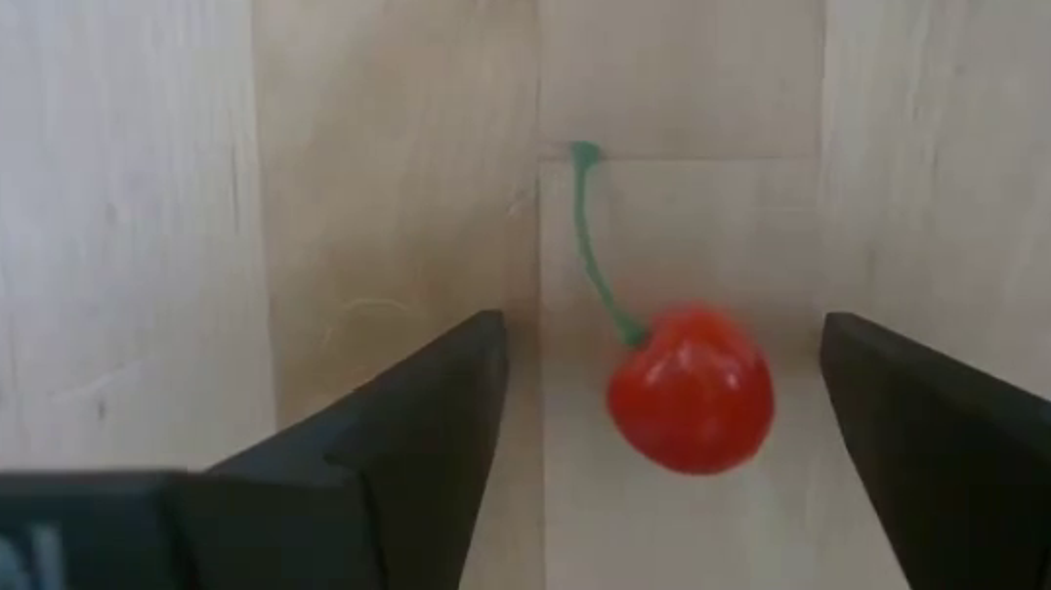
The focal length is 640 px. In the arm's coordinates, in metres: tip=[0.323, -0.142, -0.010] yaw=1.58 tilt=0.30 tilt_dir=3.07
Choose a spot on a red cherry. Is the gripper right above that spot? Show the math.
Red cherry: at (690, 387)
Where the gripper would land: (654, 347)
Offset right in the picture ≈ 0.004 m
Offset up in the picture ≈ -0.003 m
Picture right, in the arm's axes = (cos(yaw), sin(yaw)) = (cos(1.58), sin(1.58)) = (-0.009, 1.000)
Picture up, in the arm's axes = (-sin(yaw), cos(yaw)) = (-1.000, -0.009)
Move = offset right · picture right + offset up · picture up = 0.004 · (-0.009, 1.000) + (-0.003) · (-1.000, -0.009) = (0.003, 0.004) m
Goal = tip + move = (0.323, -0.142) + (0.003, 0.004) = (0.326, -0.138) m
Distance to move = √(0.003² + 0.004²) = 0.005 m
Lined up (within 0.02 m)? 0.005 < 0.02, so yes
